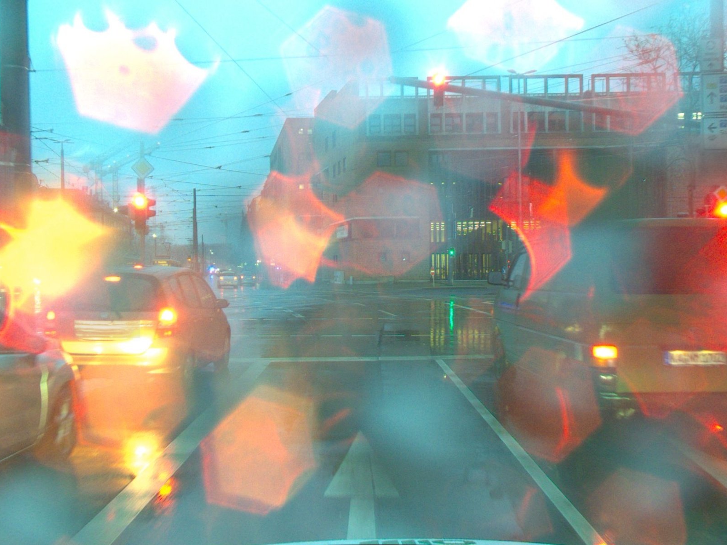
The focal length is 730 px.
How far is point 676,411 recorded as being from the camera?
5992 millimetres

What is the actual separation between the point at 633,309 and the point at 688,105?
57.1 feet

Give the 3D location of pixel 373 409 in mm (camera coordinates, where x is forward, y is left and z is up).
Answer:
(7859, -104, -1397)

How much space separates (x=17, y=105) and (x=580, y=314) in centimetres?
930

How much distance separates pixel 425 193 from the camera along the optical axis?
75.0 meters

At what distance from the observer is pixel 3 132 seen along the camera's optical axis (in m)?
11.1

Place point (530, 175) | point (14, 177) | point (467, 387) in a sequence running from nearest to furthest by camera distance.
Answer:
point (467, 387)
point (14, 177)
point (530, 175)

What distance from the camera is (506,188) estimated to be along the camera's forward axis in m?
50.6

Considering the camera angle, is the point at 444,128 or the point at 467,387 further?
the point at 444,128

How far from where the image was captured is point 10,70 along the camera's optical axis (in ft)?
36.8

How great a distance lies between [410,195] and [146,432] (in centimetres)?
6793

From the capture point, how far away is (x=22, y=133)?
1143 cm

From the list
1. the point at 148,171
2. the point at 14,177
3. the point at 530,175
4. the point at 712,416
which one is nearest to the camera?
the point at 712,416

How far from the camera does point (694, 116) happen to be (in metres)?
21.1

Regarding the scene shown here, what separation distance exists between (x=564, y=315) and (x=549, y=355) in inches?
41.1

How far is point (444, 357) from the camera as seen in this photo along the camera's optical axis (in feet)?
41.3

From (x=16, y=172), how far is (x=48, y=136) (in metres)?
7.23

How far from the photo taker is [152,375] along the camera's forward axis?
829 cm

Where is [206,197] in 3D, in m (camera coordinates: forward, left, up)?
(19.22, 4.08, 1.86)

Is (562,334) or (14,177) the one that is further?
(14,177)

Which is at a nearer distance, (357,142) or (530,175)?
(530,175)

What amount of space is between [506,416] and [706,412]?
1.62m

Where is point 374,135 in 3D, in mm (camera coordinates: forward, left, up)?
(75506, -1172, 13432)
